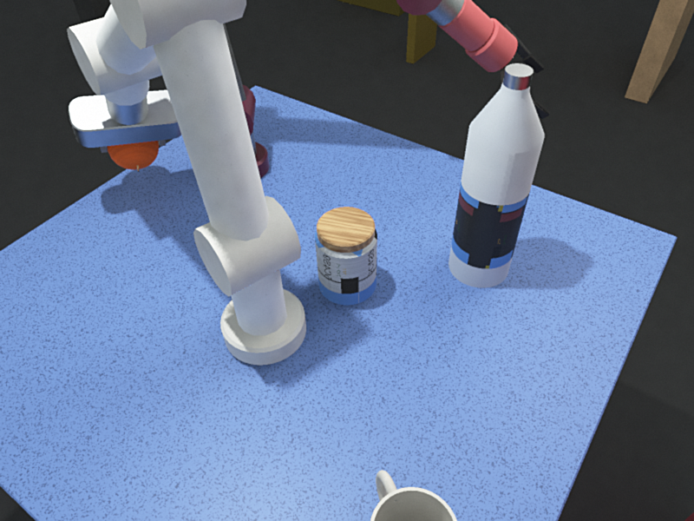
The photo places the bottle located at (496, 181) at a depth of 68 cm.
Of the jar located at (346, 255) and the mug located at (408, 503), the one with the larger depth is the jar.
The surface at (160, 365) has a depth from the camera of 74 cm.
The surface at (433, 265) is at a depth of 85 cm.
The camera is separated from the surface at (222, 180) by 56 cm.
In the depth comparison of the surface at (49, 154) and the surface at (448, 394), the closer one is the surface at (448, 394).
